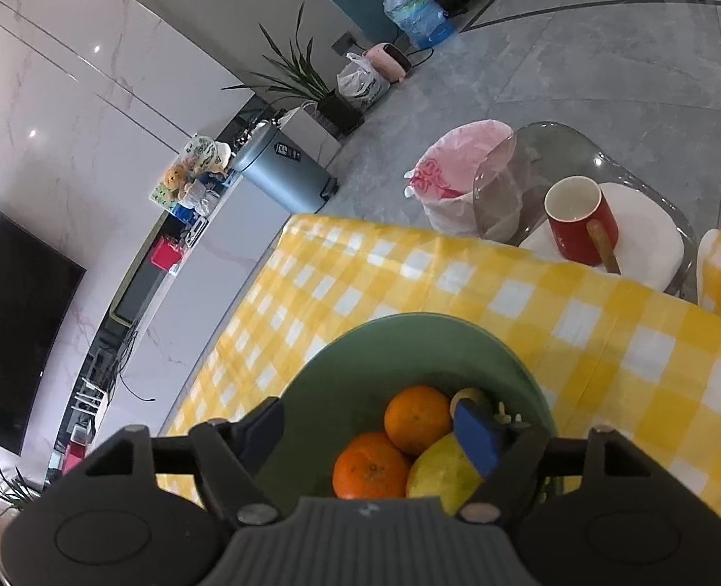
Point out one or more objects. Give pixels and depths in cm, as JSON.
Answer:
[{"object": "yellow fruit", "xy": [441, 472], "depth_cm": 16.0}, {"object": "pink bag", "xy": [456, 175], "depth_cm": 75.7}, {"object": "red mug", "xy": [578, 226], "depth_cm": 38.5}, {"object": "bowl", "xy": [401, 328], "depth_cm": 20.6}]

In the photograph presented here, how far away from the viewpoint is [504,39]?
133.3 cm

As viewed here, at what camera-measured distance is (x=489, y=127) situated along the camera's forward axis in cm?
66.7

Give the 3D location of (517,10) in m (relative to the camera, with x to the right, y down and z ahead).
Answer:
(0.789, -1.478, 1.432)

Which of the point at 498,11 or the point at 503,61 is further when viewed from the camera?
the point at 498,11

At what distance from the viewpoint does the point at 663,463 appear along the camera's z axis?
12.9 cm

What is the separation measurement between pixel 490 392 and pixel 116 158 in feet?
6.15

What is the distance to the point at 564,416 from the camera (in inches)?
7.19

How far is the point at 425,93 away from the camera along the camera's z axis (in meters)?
1.52

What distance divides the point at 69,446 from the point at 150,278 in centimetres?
111.7

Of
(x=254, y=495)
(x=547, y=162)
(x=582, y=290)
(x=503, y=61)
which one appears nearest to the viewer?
(x=254, y=495)

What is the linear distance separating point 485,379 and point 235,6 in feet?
7.08

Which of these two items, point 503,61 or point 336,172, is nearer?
point 503,61

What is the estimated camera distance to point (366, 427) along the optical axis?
24.6cm

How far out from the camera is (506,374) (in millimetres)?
168

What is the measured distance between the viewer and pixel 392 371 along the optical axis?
0.23m

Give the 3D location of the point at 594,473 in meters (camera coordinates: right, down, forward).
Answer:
(0.048, 0.037, 0.061)

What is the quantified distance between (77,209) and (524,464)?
76.83 inches
